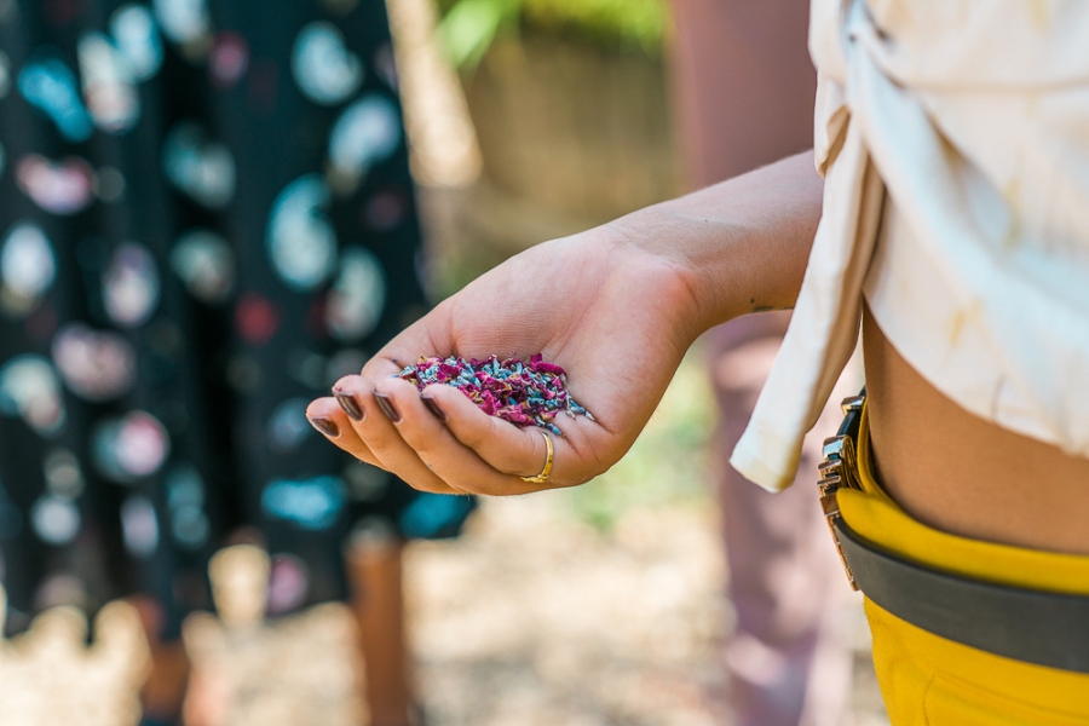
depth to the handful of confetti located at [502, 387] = 0.620 meters
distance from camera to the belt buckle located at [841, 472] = 0.572 meters
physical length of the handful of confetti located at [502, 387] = 0.073 meters
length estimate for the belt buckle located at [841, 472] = 0.067 meters
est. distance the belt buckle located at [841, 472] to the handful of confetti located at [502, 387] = 0.133 meters
